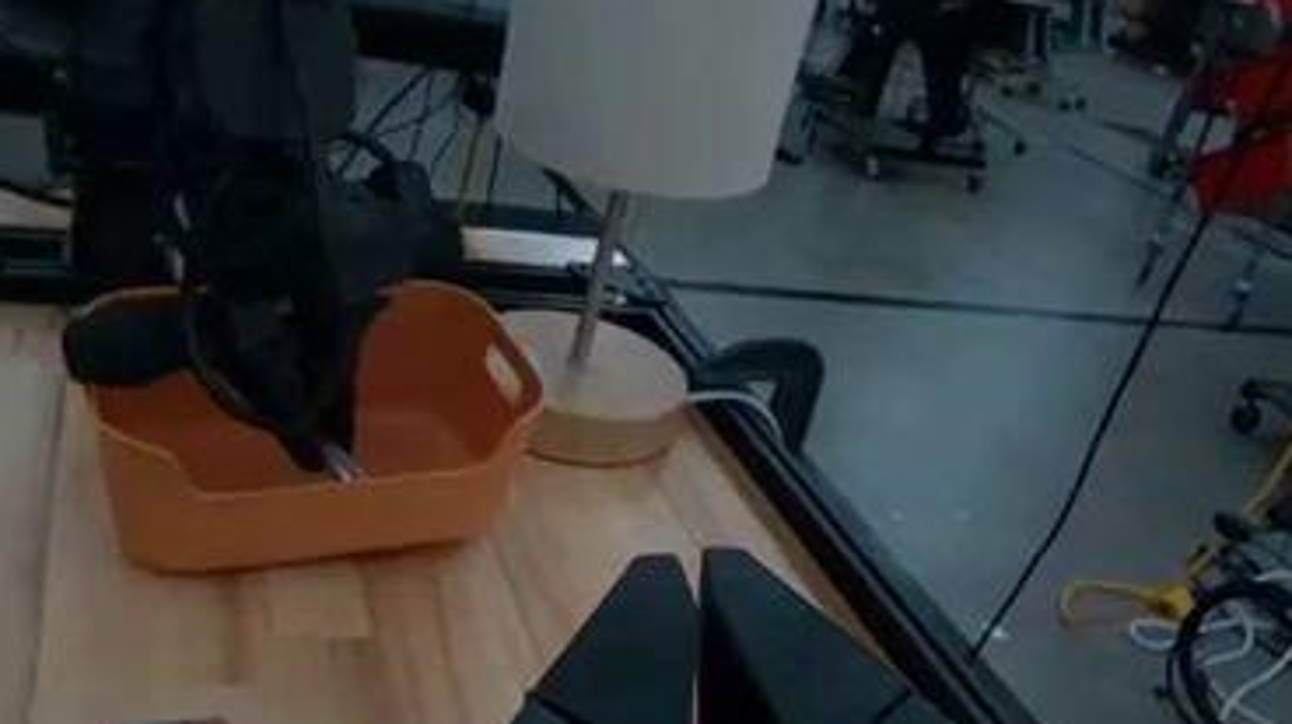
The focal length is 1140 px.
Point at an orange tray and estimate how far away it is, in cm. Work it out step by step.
Pixel: (218, 508)
Edge pixels: (103, 475), (540, 392)
Size in the image = sqrt((540 - 103)^2 + (475 - 392)^2) = 445 px
True size ≈ 20.5 cm
Depth = focal length * true size / size in the image = 1140 * 20.5 / 445 = 52.5 cm
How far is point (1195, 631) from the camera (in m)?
1.997
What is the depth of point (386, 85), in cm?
110.7
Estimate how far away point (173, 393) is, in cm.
57.3
